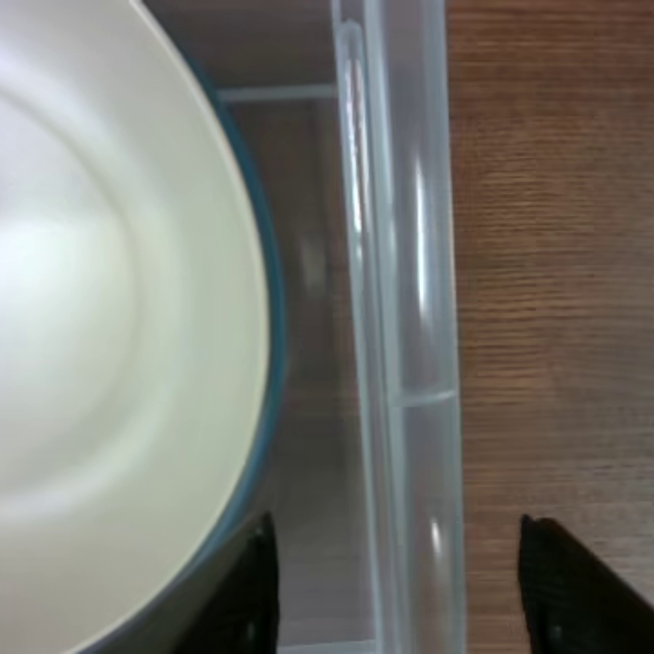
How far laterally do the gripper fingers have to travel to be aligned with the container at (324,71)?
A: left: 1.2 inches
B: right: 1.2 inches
A
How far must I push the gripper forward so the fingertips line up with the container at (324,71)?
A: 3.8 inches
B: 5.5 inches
B
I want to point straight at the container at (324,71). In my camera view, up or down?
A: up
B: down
A
